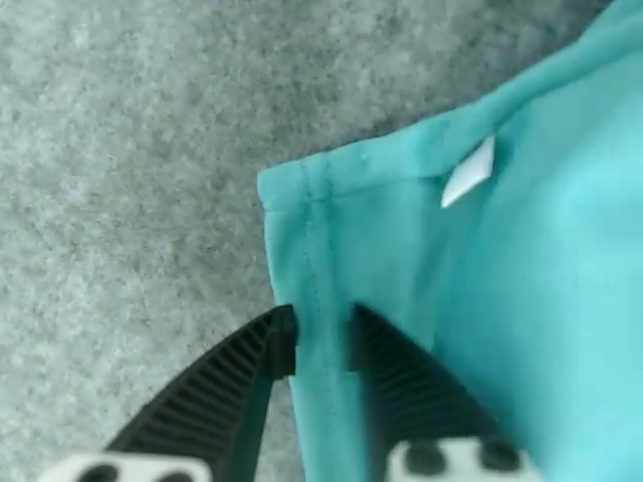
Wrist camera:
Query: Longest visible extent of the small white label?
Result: 1.8 centimeters
